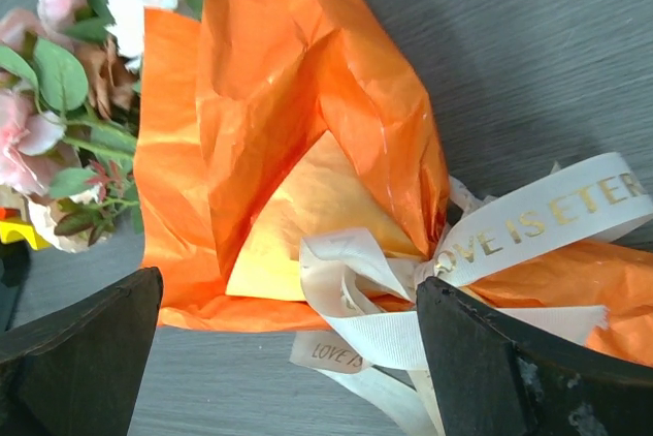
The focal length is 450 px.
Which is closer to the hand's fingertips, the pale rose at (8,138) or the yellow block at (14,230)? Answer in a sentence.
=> Weighing the pale rose at (8,138) against the yellow block at (14,230), the one closer to the hand is the pale rose.
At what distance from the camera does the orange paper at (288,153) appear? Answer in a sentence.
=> In this image, the depth of the orange paper at (288,153) is roughly 205mm.
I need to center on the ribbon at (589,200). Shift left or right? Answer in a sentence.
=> The ribbon at (589,200) lies to the gripper's right.
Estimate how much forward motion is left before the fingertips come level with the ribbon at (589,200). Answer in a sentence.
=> For the fingertips to be even with the ribbon at (589,200), the arm must advance 23mm.
